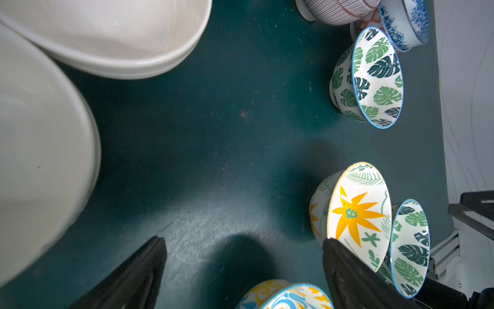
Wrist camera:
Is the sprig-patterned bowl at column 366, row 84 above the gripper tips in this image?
yes
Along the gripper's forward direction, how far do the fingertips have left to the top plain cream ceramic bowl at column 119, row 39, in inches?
4 inches
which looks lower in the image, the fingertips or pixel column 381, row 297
pixel column 381, row 297
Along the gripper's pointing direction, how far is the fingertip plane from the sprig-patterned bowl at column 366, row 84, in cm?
21 centimetres
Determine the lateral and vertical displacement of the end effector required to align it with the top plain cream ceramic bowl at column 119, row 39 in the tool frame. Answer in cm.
left: 10 centimetres; up: 10 centimetres
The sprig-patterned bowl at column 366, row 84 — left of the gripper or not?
no
